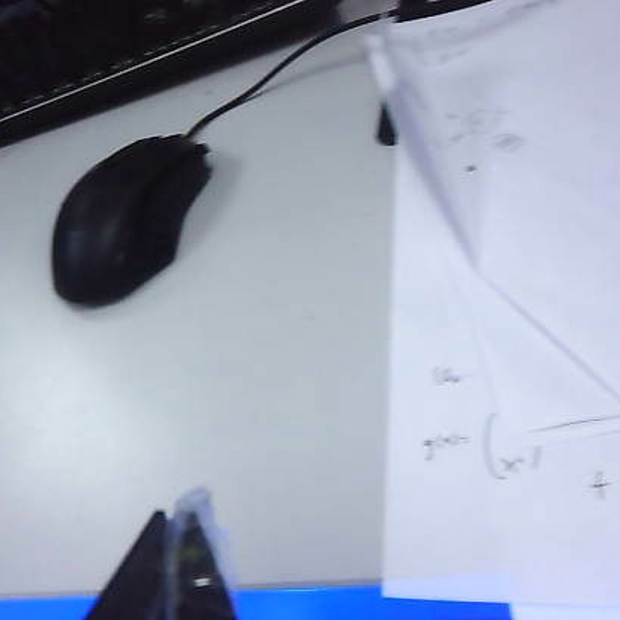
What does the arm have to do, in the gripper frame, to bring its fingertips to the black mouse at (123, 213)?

Left by 5.1 cm, down by 7.6 cm, forward by 23.1 cm

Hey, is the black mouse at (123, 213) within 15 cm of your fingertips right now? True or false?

False

